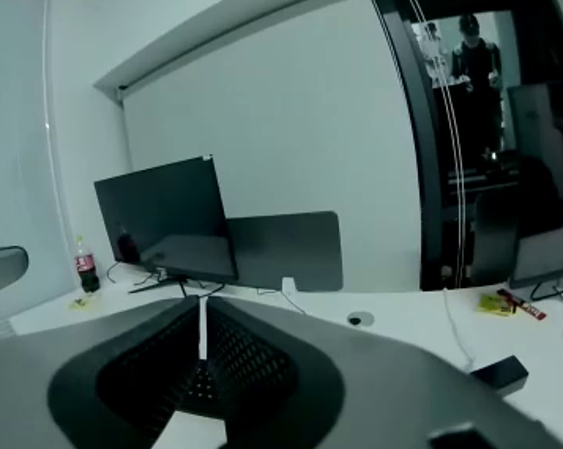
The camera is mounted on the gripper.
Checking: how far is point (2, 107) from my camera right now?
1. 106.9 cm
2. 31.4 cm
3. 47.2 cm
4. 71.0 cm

3.

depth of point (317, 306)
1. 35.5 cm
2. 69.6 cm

2.

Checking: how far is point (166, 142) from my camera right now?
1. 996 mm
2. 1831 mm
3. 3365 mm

1.

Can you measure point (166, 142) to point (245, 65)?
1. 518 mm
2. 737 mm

1.

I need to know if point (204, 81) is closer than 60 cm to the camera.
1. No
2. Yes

1.

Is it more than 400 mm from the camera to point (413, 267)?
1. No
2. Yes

2.

